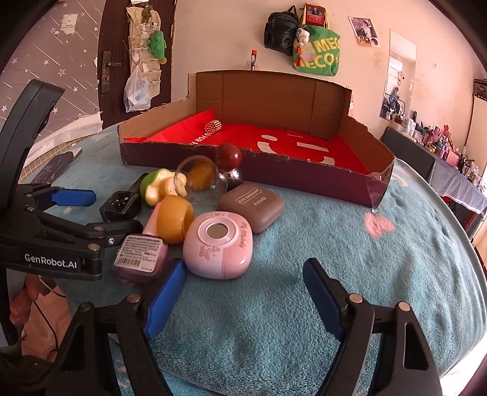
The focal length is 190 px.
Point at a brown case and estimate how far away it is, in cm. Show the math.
Pixel: (259, 205)
Endpoints: (230, 190), (275, 220)
Size in the image = √((275 − 230)² + (220 − 190)²) = 54 px
Physical size ≈ 4.7 cm
Distance = focal length × physical size ÷ size in the image = 190 × 4.7 ÷ 54 = 16.5 cm
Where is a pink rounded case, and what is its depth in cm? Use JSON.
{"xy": [217, 246], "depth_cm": 10.8}
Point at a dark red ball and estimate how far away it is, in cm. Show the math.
Pixel: (229, 154)
Endpoints: (215, 156), (242, 158)
Size in the image = √((242 − 215)² + (158 − 156)²) = 27 px
Physical size ≈ 2.4 cm
Distance = focal length × physical size ÷ size in the image = 190 × 2.4 ÷ 27 = 16.9 cm
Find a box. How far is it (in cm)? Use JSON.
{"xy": [264, 99], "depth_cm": 36.2}
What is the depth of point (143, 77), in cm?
79.0
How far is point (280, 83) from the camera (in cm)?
33.0
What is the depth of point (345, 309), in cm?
6.3
